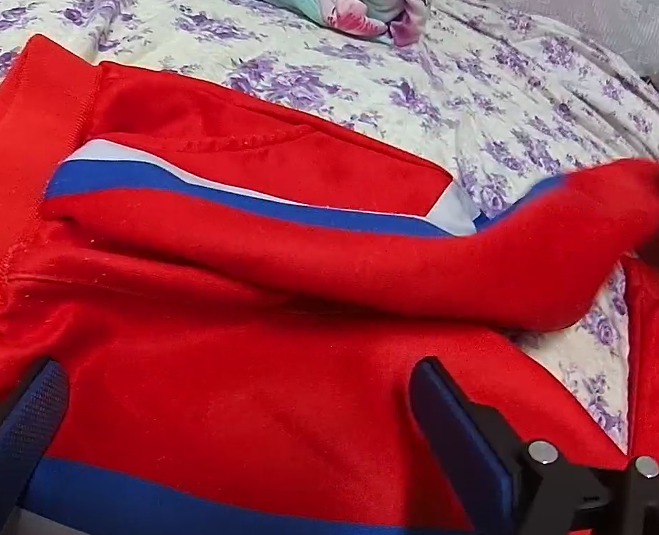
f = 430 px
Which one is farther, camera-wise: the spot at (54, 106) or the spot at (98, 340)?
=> spot at (54, 106)
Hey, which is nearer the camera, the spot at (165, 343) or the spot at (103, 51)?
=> spot at (165, 343)
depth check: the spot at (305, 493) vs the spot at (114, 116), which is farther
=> spot at (114, 116)
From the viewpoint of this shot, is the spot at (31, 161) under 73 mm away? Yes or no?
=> no
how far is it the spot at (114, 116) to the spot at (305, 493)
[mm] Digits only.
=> 157
